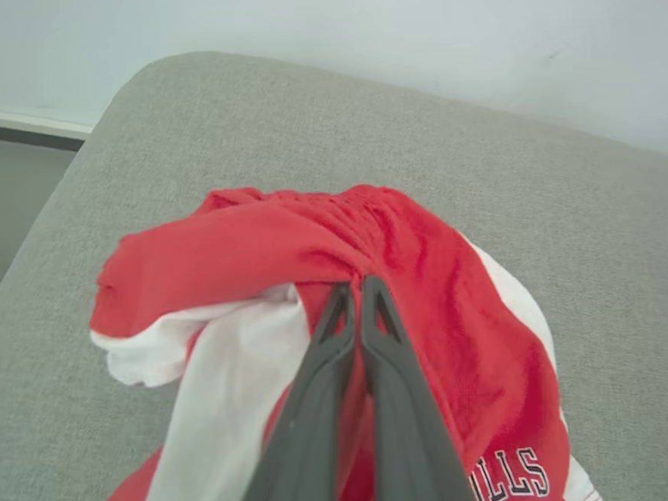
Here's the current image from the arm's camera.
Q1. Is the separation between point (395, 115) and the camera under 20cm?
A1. nope

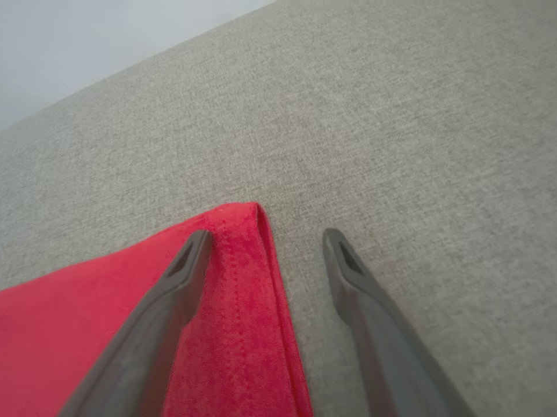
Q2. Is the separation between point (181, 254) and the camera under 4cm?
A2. nope

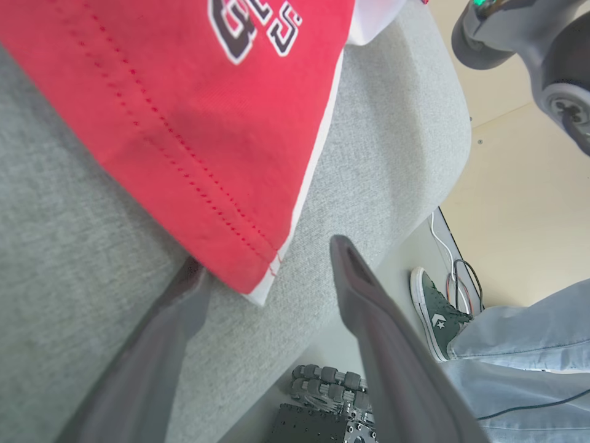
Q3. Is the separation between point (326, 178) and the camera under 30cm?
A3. yep

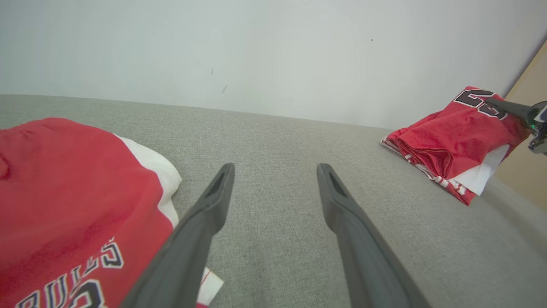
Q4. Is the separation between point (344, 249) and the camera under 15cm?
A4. yep

